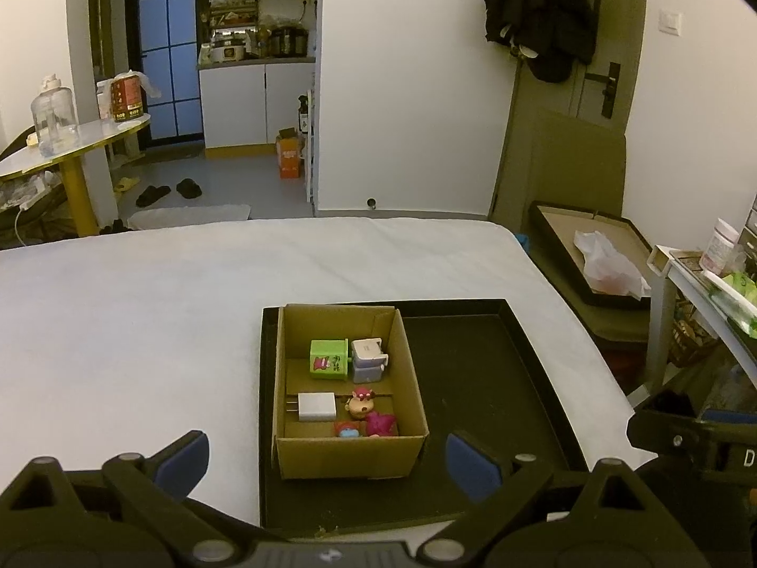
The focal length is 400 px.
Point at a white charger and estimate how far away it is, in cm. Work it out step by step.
Pixel: (315, 406)
Edges: (298, 407), (336, 406)
Apparent span = sqrt((336 - 298)**2 + (407 - 406)**2) = 38 px
Real span ~ 4.6 cm
Distance = focal length * real span / apparent span = 400 * 4.6 / 38 = 48.4 cm
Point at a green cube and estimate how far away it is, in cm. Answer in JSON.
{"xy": [327, 360], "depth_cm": 49.4}
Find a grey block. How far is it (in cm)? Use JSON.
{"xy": [368, 358], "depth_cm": 49.7}
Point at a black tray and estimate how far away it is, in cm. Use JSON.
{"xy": [492, 370], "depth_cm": 55.9}
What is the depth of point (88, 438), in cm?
45.0
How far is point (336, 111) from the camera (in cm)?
150.8
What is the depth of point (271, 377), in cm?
53.8
